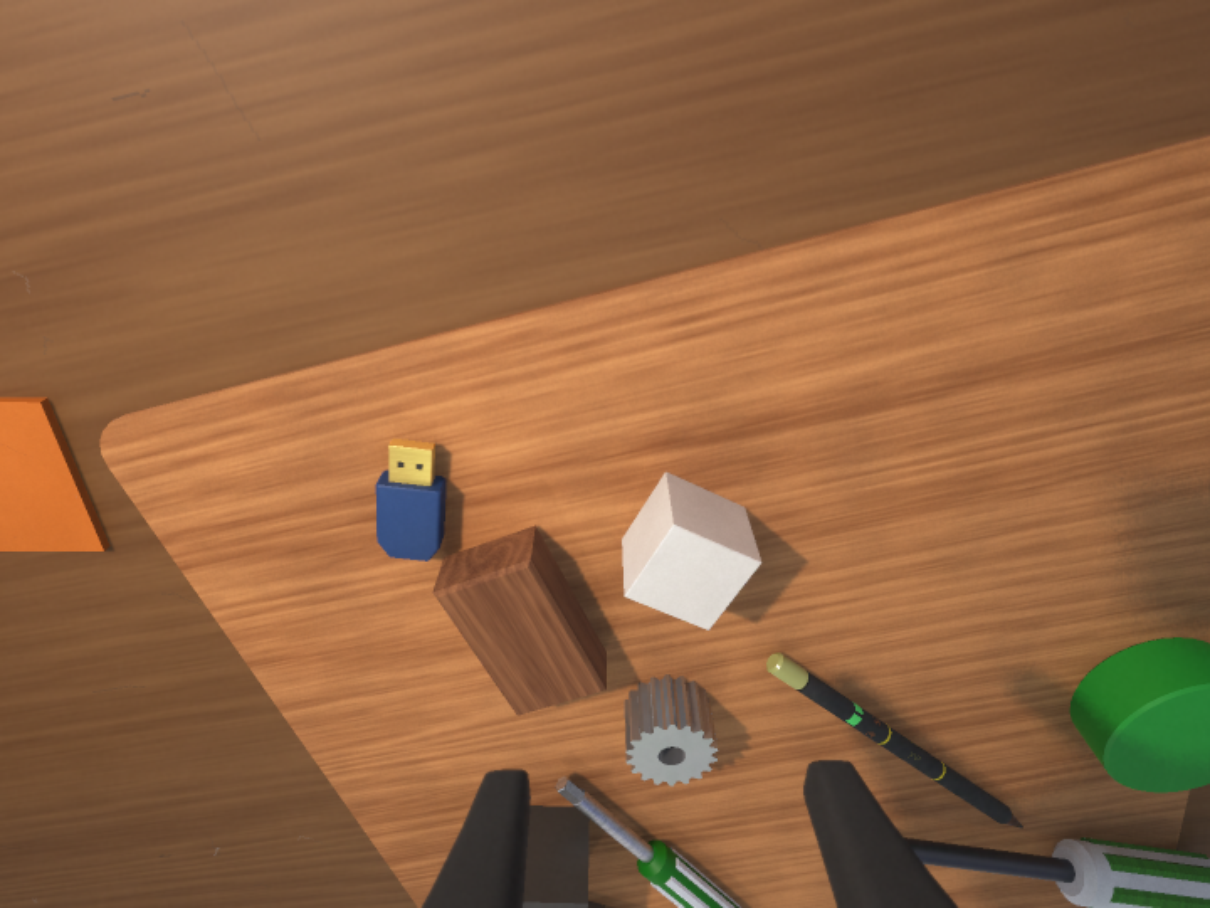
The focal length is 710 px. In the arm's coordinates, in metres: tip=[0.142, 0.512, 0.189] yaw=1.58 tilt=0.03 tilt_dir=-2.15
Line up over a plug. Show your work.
Plug: at (410, 501)
Where the gripper would land: (636, 428)
Error right in the picture: about -0.065 m
Error up in the picture: about -0.018 m
Picture right, in the arm's axes = (cos(yaw), sin(yaw)) = (cos(1.58), sin(1.58)) = (-0.009, 1.000)
Picture up, in the arm's axes = (-sin(yaw), cos(yaw)) = (-1.000, -0.009)
Move = error right * picture right + error up * picture up = -0.065 * (-0.009, 1.000) + (-0.018) * (-1.000, -0.009) = (0.019, -0.065) m
Target = tip + move = (0.142, 0.512) + (0.019, -0.065) = (0.161, 0.447) m
Distance to move = sqrt(0.019^2 + (-0.065)^2) = 0.068 m
Lined up before the move (within 0.02 m)? 0.068 >= 0.02, so no
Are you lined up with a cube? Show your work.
Cube: at (688, 552)
Where the gripper would land: (636, 428)
Error right in the picture: about 0.013 m
Error up in the picture: about -0.023 m
Picture right, in the arm's axes = (cos(yaw), sin(yaw)) = (cos(1.58), sin(1.58)) = (-0.009, 1.000)
Picture up, in the arm's axes = (-sin(yaw), cos(yaw)) = (-1.000, -0.009)
Move = error right * picture right + error up * picture up = 0.013 * (-0.009, 1.000) + (-0.023) * (-1.000, -0.009) = (0.023, 0.013) m
Target = tip + move = (0.142, 0.512) + (0.023, 0.013) = (0.165, 0.525) m
Distance to move = sqrt(0.023^2 + 0.013^2) = 0.026 m
Lined up (within 0.02 m)? 0.026 >= 0.02, so no
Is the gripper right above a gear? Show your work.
Gear: at (669, 723)
Where the gripper would land: (636, 428)
Error right in the picture: about 0.011 m
Error up in the picture: about -0.098 m
Picture right, in the arm's axes = (cos(yaw), sin(yaw)) = (cos(1.58), sin(1.58)) = (-0.009, 1.000)
Picture up, in the arm's axes = (-sin(yaw), cos(yaw)) = (-1.000, -0.009)
Move = error right * picture right + error up * picture up = 0.011 * (-0.009, 1.000) + (-0.098) * (-1.000, -0.009) = (0.098, 0.012) m
Target = tip + move = (0.142, 0.512) + (0.098, 0.012) = (0.240, 0.524) m
Distance to move = sqrt(0.098^2 + 0.012^2) = 0.099 m
Lined up (within 0.02 m)? 0.099 >= 0.02, so no
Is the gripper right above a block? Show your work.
Block: at (523, 621)
Where the gripper would land: (636, 428)
Error right in the picture: about -0.034 m
Error up in the picture: about -0.055 m
Picture right, in the arm's axes = (cos(yaw), sin(yaw)) = (cos(1.58), sin(1.58)) = (-0.009, 1.000)
Picture up, in the arm's axes = (-sin(yaw), cos(yaw)) = (-1.000, -0.009)
Move = error right * picture right + error up * picture up = -0.034 * (-0.009, 1.000) + (-0.055) * (-1.000, -0.009) = (0.055, -0.034) m
Target = tip + move = (0.142, 0.512) + (0.055, -0.034) = (0.197, 0.478) m
Distance to move = sqrt(0.055^2 + (-0.034)^2) = 0.065 m
Lined up (within 0.02 m)? 0.065 >= 0.02, so no
